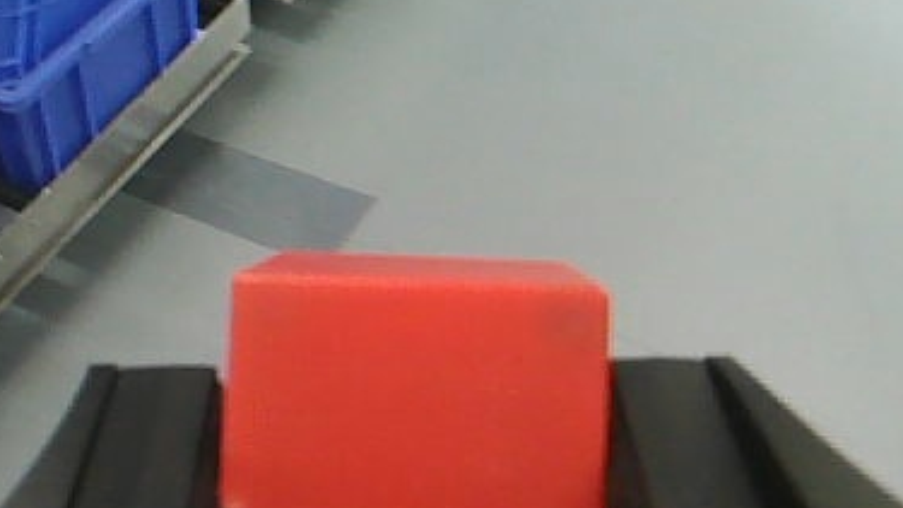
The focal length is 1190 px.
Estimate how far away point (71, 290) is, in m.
1.473
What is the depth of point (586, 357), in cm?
11.0
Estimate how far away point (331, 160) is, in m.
1.643
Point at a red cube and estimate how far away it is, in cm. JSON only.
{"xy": [420, 400], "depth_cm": 10.8}
